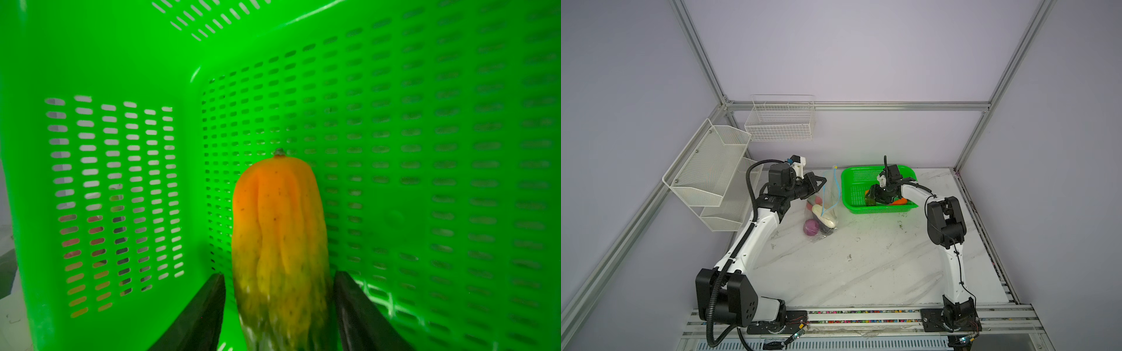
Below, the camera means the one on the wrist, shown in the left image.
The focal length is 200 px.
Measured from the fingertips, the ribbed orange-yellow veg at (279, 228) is 0.030 meters away.
